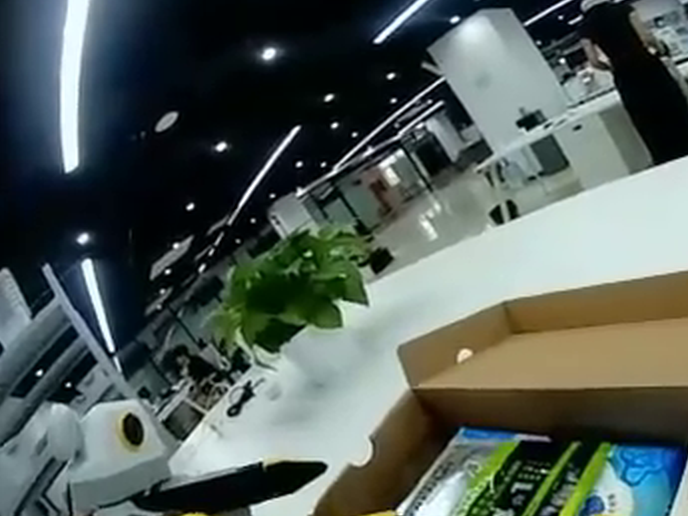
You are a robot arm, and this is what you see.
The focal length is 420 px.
- Check if the spot at 453,188 is closer to camera than the spot at 657,359.
Options: No | Yes
- No
- Compute the depth of the spot at 391,321 in camera coordinates.
Options: 37 in | 161 in | 61 in | 99 in
- 37 in
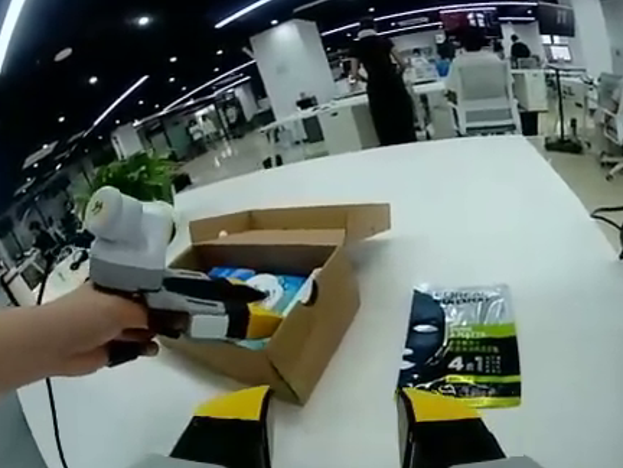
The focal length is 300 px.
- Check if the spot at 110,266 is closer to camera than the spot at 348,194.
Options: Yes | No
- Yes
- Compute the depth of the spot at 462,146 in camera coordinates.
Options: 31 in | 51 in | 19 in
- 31 in
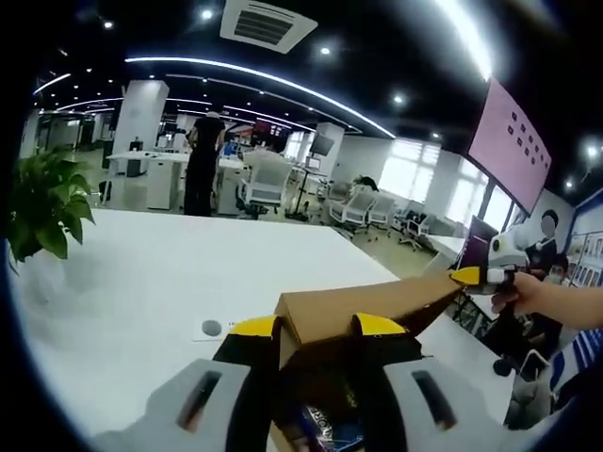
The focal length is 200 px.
- Check if the spot at 150,192 is closer to camera than the spot at 393,221.
Options: Yes | No
- Yes
- Compute the depth of the spot at 459,121 in camera coordinates.
Options: 28 in | 105 in | 205 in | 54 in
- 105 in
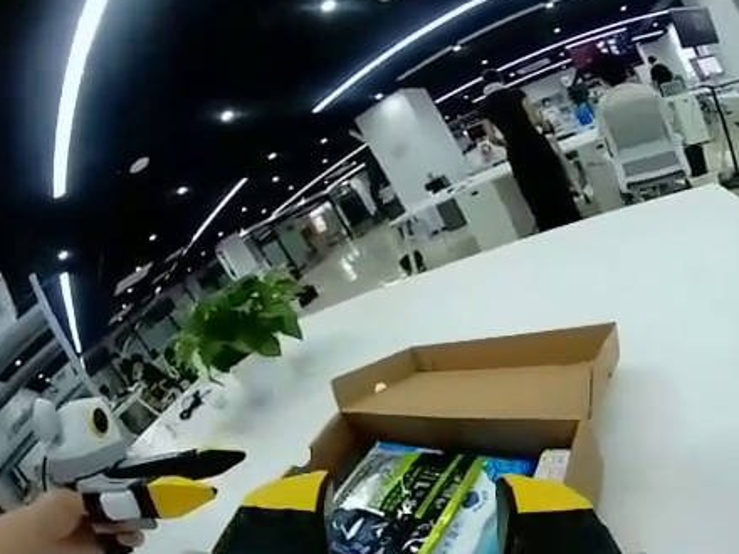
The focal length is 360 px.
- Check if the spot at 580,548 is closer to camera than the spot at 304,180.
Options: No | Yes
- Yes
- Compute the depth of the spot at 345,308 in camera coordinates.
Options: 12 in | 25 in | 52 in
- 52 in
